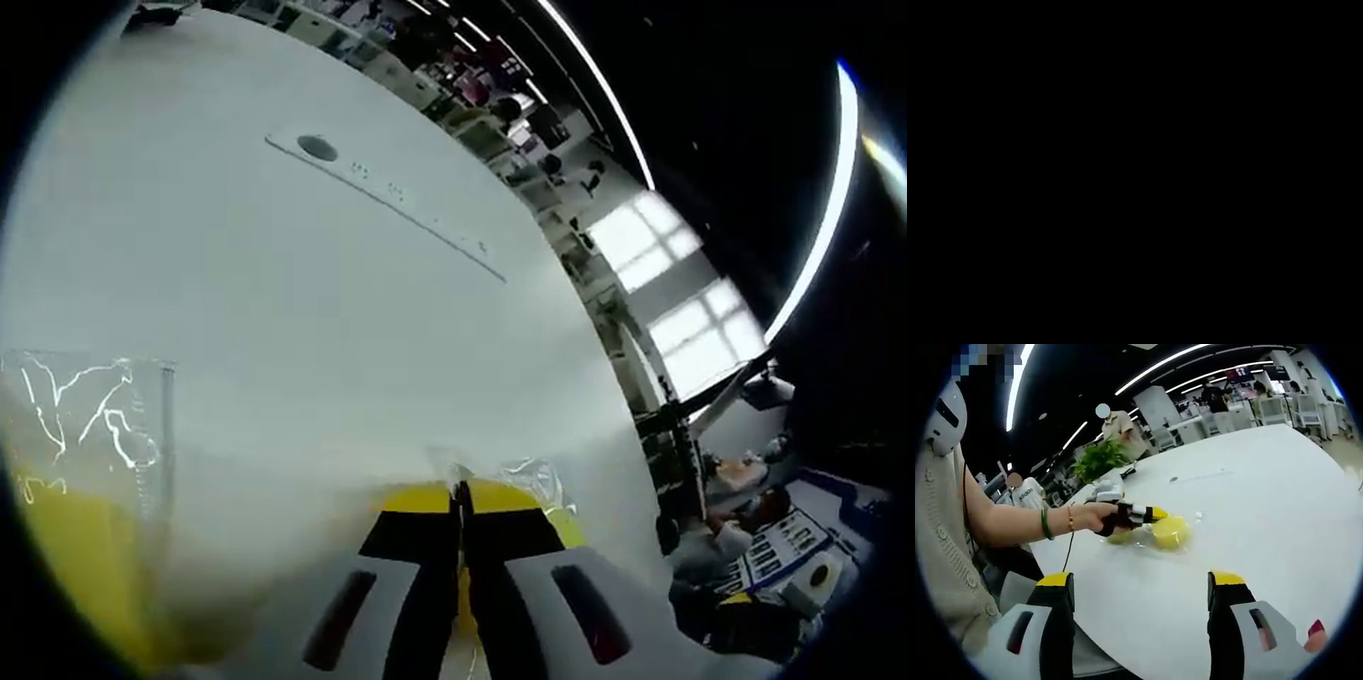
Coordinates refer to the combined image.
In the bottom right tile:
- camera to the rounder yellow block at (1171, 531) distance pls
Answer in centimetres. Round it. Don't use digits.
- thirty centimetres
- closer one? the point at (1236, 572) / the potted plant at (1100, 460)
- the point at (1236, 572)
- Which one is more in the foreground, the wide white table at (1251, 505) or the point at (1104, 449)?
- the wide white table at (1251, 505)
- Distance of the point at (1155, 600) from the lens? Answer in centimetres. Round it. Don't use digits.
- twenty-three centimetres
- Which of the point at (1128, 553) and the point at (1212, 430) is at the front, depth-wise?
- the point at (1128, 553)
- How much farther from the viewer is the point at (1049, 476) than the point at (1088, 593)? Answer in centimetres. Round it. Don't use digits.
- four hundred sixty-five centimetres
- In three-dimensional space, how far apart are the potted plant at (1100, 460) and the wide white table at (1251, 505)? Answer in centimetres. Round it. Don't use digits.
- seventy-eight centimetres
